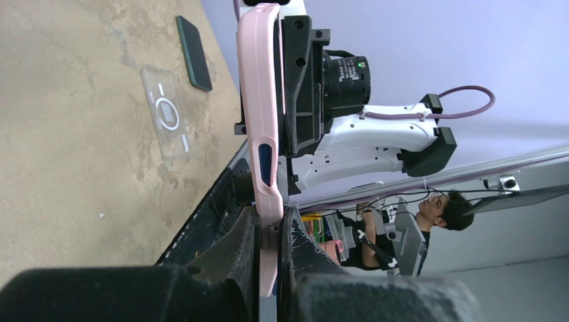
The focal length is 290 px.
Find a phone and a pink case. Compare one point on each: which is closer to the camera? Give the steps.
Phone: pixel (198, 73), depth ≈ 58.0 cm
Pink case: pixel (255, 54), depth ≈ 10.2 cm
Depths: 10.2 < 58.0
Closer: pink case
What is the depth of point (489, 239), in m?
3.056
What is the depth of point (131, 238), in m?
0.351
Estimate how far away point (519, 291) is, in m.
2.945
